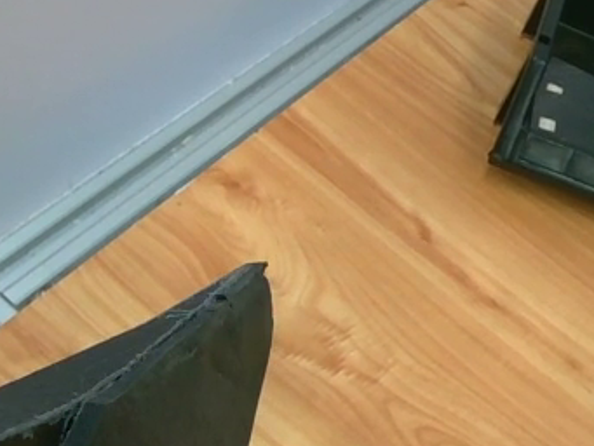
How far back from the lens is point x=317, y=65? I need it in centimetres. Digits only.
49.6
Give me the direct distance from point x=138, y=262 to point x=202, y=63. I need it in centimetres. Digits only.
13.0
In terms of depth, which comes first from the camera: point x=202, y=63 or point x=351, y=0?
point x=202, y=63
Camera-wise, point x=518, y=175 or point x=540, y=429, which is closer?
point x=540, y=429
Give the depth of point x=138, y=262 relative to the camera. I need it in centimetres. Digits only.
40.4
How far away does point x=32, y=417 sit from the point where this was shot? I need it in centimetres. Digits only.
8.1
